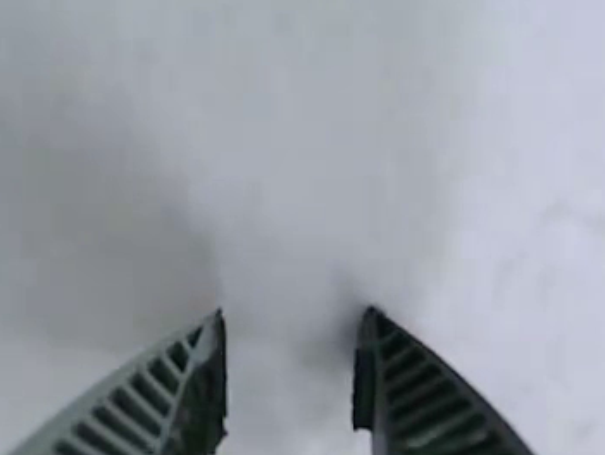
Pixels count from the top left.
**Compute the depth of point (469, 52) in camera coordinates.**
I'd say 11.7 cm.

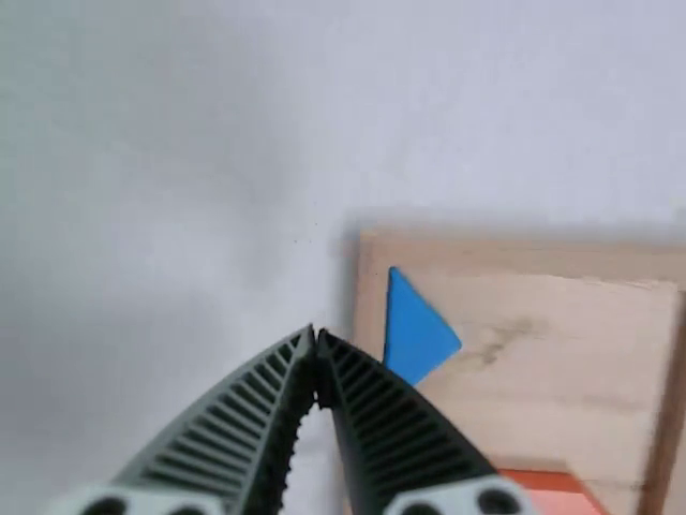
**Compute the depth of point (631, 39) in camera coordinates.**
I'd say 13.8 cm.

